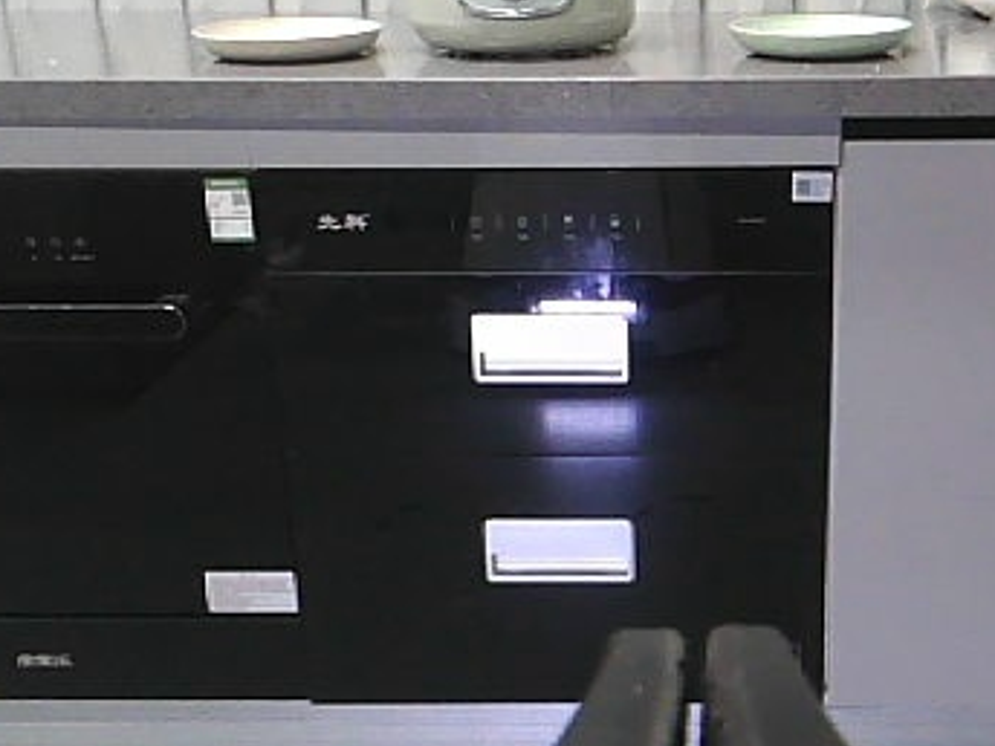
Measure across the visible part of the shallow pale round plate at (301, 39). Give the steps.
Actual span ≈ 17.4 cm
Opposite edges: (204, 43), (377, 36)
Span in pixels = √((377 − 204)² + (43 − 36)²) = 173 px
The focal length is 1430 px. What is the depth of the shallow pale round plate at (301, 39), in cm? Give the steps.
Distance = focal length × actual span / span in pixels = 1430 × 17.4 / 173 = 143.8 cm
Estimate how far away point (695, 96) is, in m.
1.394
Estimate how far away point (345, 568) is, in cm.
159.3
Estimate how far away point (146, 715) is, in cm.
168.2
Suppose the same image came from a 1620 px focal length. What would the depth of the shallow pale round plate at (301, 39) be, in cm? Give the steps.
Distance = focal length × actual span / span in pixels = 1620 × 17.4 / 173 = 162.9 cm
